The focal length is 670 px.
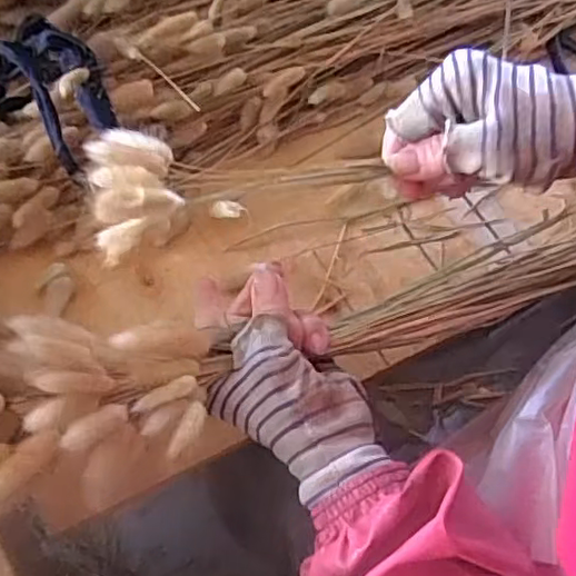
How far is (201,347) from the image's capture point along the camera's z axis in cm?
35.8

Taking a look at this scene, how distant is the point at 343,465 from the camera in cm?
32.8

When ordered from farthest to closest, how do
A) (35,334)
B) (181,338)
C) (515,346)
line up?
(515,346), (181,338), (35,334)

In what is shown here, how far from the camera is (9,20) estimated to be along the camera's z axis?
533mm

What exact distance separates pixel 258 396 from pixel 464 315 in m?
0.145

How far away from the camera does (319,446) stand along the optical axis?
33.2 cm

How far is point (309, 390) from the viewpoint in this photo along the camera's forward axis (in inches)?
13.46

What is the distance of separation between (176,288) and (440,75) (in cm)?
22.1

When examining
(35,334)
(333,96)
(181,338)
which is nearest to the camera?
(35,334)

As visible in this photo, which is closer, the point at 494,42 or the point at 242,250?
the point at 242,250

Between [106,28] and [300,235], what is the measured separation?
222 millimetres

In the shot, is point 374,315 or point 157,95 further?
point 157,95

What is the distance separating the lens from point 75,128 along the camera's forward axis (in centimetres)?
47.8

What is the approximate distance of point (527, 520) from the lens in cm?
33.4

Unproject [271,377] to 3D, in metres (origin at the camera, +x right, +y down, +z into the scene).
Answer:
(-0.008, 0.046, 0.337)

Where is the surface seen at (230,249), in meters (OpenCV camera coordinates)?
(-0.041, -0.026, 0.479)

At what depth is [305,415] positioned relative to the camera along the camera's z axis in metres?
0.335

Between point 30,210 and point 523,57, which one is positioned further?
point 523,57

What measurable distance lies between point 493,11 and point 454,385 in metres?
0.306

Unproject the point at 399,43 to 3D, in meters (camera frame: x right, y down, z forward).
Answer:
(0.087, -0.188, 0.538)

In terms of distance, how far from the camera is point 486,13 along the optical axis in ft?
1.811

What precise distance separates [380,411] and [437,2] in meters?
0.325

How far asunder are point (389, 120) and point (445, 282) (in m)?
0.115
